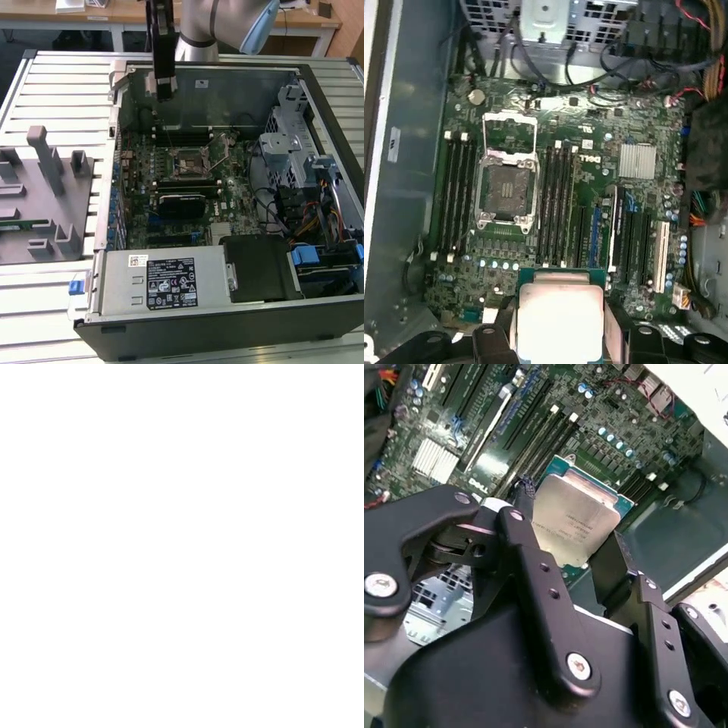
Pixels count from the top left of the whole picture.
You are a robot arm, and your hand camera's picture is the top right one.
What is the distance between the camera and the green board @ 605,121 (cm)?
~38.6 centimeters.
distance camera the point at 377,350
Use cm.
~22.4 centimeters.
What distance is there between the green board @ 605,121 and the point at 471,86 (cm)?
~17.8 centimeters.
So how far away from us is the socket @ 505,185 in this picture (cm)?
~37.6 centimeters.
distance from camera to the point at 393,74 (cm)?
~23.4 centimeters.
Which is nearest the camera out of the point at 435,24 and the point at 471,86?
The point at 435,24.
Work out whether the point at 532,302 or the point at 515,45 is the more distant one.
The point at 515,45.
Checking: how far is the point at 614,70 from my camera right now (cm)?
~37.1 centimeters.
